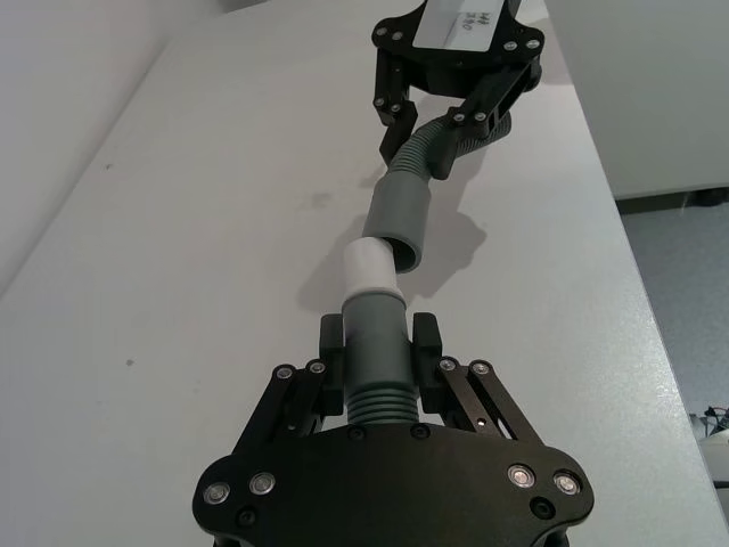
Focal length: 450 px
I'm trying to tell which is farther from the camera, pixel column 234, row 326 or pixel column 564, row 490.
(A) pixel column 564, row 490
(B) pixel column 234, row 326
B

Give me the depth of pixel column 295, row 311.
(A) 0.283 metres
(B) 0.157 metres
A

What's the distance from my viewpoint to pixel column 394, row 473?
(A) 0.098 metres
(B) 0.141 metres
A

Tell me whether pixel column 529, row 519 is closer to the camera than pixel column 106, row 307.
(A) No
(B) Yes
B

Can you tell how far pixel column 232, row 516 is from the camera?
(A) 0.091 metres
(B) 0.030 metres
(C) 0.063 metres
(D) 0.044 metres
A

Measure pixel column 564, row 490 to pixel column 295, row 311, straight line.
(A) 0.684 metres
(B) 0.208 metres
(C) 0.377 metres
B

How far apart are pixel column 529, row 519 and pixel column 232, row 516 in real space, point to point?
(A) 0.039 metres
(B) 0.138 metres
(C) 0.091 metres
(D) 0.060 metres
D

